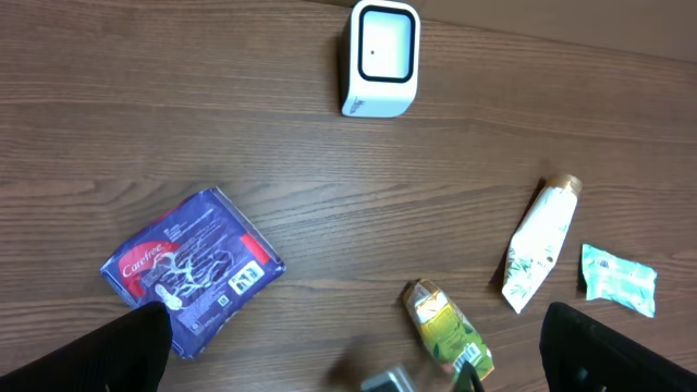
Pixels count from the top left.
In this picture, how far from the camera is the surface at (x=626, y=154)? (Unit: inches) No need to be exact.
25 in
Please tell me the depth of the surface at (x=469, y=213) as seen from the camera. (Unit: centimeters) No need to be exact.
51 cm
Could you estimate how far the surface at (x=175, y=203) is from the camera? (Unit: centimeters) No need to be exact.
40 cm
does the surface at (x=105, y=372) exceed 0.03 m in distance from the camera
Yes
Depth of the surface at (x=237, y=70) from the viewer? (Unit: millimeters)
445 mm
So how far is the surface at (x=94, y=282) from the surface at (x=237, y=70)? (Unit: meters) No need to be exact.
0.29 m
